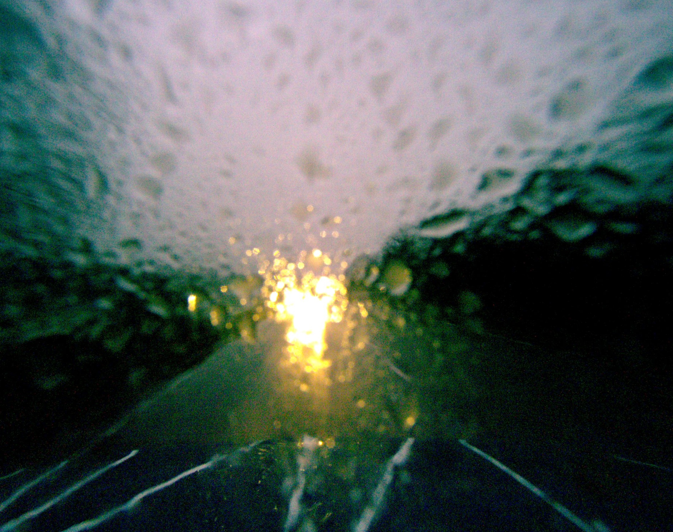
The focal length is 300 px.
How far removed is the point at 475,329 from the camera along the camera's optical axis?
36.6ft

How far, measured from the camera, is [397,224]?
3794 cm

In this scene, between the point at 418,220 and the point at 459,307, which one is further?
the point at 418,220

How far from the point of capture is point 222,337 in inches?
387

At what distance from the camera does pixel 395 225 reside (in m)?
38.1

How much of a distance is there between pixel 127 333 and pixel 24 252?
611cm

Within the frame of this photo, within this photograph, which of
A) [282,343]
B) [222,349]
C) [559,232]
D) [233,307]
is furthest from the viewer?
[233,307]

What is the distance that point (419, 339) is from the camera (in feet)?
30.4

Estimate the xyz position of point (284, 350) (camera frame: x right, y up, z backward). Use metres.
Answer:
(-1.42, -2.30, -7.79)

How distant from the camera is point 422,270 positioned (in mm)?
31265

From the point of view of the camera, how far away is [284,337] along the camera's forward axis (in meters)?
9.81

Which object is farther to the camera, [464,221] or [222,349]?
[464,221]

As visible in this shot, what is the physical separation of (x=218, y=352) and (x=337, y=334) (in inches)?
159

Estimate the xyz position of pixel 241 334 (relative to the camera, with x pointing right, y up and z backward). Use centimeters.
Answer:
(-365, -266, -1088)

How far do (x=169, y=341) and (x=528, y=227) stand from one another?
18.9 m

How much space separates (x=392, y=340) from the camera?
910 cm

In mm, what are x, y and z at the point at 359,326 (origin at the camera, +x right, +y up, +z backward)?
(925, -2552, -12320)

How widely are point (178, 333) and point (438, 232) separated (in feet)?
66.9

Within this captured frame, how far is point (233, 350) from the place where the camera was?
792 centimetres

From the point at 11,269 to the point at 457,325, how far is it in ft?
56.3

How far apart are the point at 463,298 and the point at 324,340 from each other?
525 inches

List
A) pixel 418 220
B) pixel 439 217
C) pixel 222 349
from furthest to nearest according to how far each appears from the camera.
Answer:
pixel 418 220
pixel 439 217
pixel 222 349
